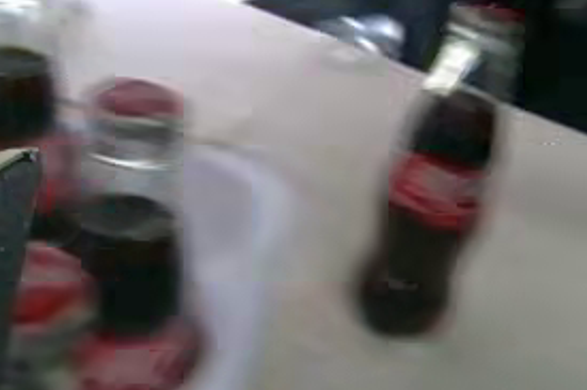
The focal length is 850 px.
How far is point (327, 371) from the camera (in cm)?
40.8
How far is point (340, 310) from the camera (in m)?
0.449
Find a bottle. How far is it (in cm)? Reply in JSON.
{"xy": [434, 201], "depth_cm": 40.3}
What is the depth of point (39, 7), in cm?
33.9
